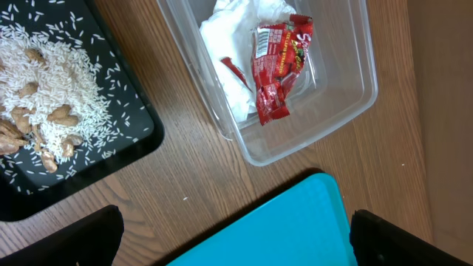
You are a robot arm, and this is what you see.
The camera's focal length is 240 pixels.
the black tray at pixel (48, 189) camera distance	0.275 m
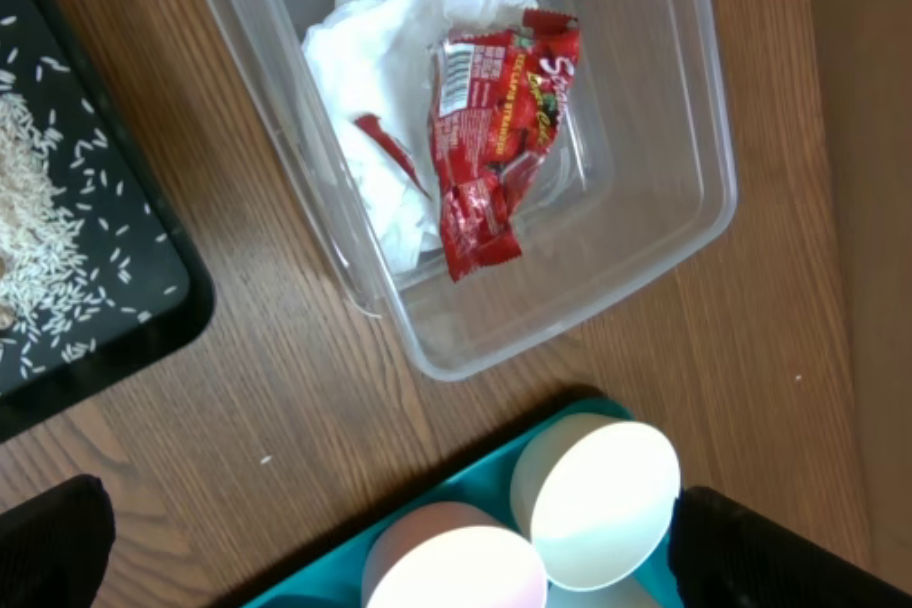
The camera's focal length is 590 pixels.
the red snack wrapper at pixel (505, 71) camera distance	0.272 m
